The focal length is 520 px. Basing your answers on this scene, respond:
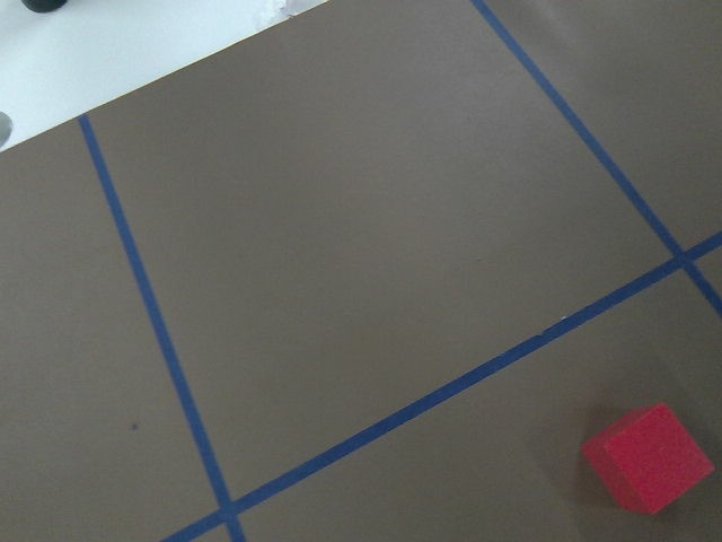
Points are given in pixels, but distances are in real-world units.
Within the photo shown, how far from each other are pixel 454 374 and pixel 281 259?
0.17 m

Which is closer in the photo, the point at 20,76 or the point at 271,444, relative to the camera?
the point at 271,444

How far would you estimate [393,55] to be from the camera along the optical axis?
1.689 ft

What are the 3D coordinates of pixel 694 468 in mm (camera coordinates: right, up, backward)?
(215, -126, -336)

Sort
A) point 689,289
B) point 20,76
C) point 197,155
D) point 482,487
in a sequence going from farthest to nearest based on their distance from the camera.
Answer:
point 20,76 → point 197,155 → point 689,289 → point 482,487

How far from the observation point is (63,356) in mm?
436

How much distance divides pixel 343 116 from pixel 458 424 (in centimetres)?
29.4

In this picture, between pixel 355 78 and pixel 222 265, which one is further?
pixel 355 78

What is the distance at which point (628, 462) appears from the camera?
1.114ft

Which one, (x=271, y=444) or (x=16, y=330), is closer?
(x=271, y=444)

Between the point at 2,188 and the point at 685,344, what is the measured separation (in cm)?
61.4

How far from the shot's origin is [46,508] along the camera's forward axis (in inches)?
15.63

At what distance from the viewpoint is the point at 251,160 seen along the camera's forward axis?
0.49 metres

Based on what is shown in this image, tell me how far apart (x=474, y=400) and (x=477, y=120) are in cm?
25.4

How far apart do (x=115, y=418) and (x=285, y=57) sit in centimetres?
36.8

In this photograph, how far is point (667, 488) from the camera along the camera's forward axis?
1.092ft

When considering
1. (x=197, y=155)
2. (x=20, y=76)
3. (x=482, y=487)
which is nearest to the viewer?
(x=482, y=487)

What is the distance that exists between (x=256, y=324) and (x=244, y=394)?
0.06 m

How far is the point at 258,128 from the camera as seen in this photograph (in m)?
0.50

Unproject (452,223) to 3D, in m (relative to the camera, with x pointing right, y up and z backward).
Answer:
(0.079, 0.043, -0.453)

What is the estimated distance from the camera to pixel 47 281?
45.9 cm

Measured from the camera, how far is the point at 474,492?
0.38m

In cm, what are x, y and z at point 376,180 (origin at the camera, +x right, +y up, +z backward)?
(1.4, 8.4, -47.2)
